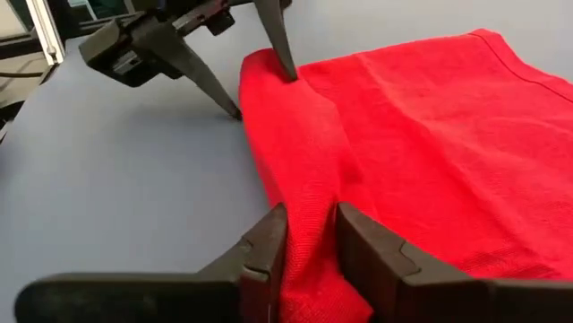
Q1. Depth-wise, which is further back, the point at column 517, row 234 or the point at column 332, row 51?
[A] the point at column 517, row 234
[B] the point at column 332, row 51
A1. [B]

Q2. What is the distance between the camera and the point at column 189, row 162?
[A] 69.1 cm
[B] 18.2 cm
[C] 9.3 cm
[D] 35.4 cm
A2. [B]

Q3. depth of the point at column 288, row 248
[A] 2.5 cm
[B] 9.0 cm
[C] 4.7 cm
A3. [B]

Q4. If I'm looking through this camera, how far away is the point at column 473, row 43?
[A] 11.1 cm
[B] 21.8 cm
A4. [B]

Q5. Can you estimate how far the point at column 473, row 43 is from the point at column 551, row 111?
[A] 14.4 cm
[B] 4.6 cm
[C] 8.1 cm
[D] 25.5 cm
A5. [C]

